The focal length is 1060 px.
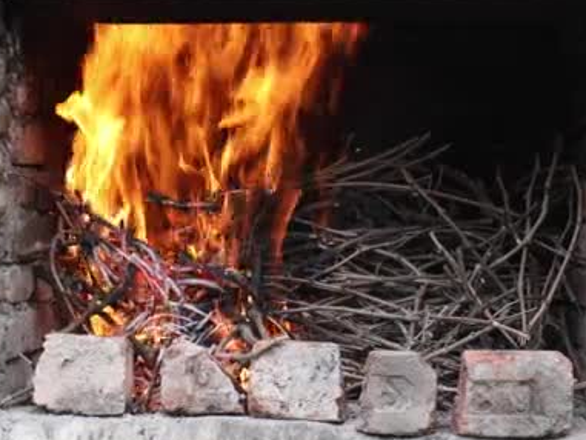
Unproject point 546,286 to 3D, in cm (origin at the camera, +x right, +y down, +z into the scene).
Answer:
(64, 17, 270)

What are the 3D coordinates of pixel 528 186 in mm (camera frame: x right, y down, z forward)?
(642, -90, 2899)

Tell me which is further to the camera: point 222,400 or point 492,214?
point 492,214

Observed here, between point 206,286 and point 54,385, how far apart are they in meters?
0.54

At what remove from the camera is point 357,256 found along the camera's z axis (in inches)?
113

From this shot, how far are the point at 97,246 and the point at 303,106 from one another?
2.61 feet

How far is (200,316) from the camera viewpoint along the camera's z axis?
8.99 ft

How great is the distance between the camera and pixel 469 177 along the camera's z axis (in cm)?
308

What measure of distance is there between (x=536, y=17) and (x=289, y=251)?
0.91 metres

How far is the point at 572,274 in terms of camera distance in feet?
9.50

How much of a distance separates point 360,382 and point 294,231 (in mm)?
579

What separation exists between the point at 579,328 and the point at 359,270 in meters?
0.60

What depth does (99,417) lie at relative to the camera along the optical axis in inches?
92.8

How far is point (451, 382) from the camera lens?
261 centimetres

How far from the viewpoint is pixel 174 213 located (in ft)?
9.86

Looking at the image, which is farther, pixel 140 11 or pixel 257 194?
pixel 257 194

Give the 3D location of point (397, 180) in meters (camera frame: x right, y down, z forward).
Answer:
(0.30, -0.11, 3.01)

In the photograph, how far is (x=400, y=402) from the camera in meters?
2.26

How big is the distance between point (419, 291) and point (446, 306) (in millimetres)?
87

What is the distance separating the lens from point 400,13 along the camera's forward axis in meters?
2.51

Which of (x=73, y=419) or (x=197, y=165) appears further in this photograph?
(x=197, y=165)
